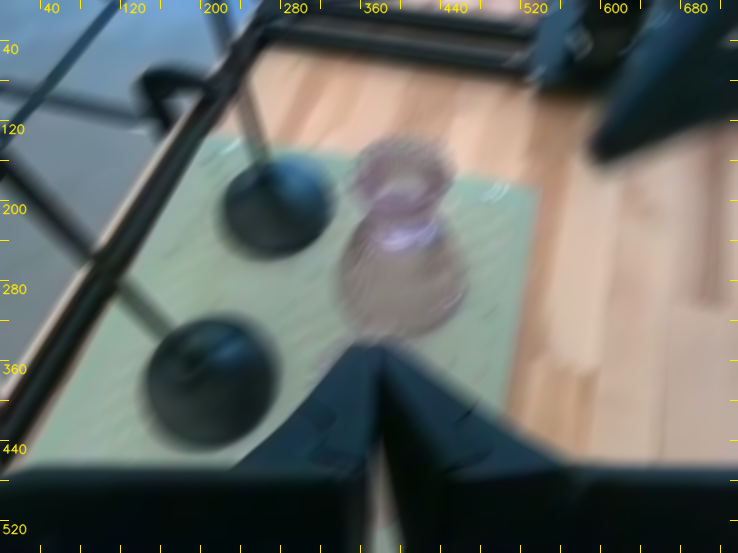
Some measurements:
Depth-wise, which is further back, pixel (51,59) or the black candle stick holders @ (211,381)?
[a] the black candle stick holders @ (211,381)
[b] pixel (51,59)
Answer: [b] pixel (51,59)
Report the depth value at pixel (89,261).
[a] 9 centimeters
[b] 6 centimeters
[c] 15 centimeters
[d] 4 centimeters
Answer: [c] 15 centimeters
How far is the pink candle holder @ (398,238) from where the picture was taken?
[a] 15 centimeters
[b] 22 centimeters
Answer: [b] 22 centimeters
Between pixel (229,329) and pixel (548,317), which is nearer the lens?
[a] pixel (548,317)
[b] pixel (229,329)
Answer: [b] pixel (229,329)
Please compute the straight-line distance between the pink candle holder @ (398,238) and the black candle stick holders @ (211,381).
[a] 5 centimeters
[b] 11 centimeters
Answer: [b] 11 centimeters
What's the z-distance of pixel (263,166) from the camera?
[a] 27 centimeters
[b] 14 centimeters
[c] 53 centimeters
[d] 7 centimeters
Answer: [a] 27 centimeters
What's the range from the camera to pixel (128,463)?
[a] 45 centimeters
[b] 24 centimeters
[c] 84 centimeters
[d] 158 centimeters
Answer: [b] 24 centimeters
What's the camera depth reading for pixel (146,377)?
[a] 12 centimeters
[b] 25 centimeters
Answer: [b] 25 centimeters
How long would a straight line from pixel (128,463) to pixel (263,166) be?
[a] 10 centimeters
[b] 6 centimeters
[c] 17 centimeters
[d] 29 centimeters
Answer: [c] 17 centimeters
